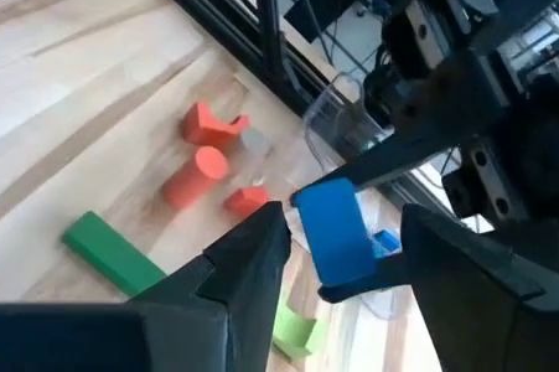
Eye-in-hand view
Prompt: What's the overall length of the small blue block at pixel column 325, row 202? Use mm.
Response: 28 millimeters

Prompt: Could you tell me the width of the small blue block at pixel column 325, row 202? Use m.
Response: 0.015 meters

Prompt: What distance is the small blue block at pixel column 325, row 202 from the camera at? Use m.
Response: 0.107 meters

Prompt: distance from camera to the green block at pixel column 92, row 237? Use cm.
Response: 27.5 centimeters

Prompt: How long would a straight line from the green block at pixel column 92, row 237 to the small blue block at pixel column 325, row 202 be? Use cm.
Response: 23.3 centimeters

